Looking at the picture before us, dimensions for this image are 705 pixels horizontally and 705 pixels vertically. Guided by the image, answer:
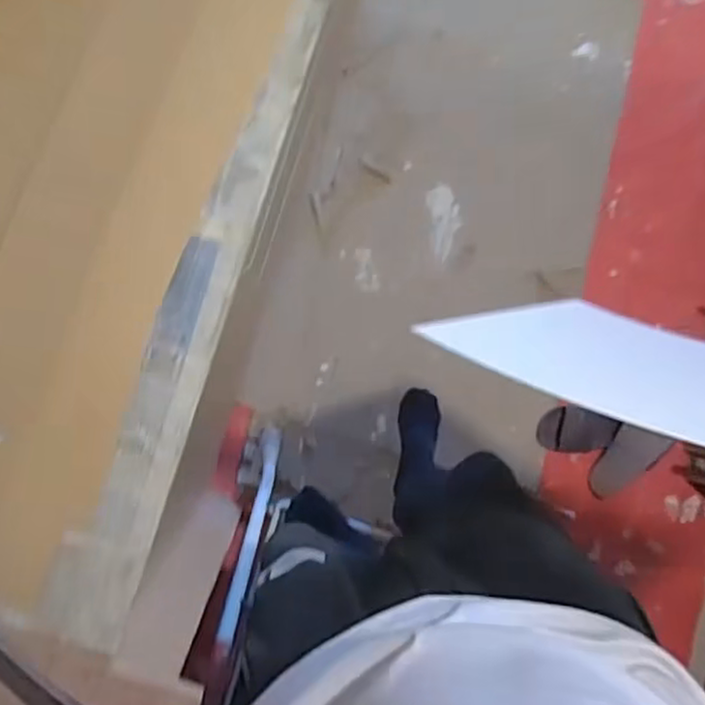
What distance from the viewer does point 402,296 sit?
153.6 cm

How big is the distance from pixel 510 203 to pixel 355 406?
1.949 feet

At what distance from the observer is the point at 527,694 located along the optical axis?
378 millimetres

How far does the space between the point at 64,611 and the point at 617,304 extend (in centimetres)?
137.5

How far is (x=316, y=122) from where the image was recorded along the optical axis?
4.899 feet

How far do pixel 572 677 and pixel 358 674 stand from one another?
0.455 feet

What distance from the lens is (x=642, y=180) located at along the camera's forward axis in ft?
5.353

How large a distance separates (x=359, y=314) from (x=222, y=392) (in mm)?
348

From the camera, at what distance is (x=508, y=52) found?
1.604 meters

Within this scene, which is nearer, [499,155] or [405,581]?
[405,581]

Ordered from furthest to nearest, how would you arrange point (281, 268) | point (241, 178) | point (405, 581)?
point (281, 268)
point (241, 178)
point (405, 581)

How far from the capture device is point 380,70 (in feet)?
5.069

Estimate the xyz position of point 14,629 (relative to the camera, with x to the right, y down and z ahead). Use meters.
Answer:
(-0.308, 0.249, 0.626)

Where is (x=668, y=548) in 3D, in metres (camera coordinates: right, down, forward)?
(0.703, 0.432, 1.596)

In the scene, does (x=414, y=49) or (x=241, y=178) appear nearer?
(x=241, y=178)

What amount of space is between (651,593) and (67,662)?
136.6cm

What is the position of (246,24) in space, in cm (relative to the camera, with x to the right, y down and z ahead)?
(-11.6, -35.7, 70.5)

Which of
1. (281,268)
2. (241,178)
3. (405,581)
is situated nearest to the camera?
(405,581)

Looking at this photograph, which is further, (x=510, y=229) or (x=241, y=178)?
(x=510, y=229)

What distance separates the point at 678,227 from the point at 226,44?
1303mm

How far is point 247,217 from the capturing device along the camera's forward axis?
654 mm

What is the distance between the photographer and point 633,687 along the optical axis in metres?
0.403

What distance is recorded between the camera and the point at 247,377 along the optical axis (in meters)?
1.505
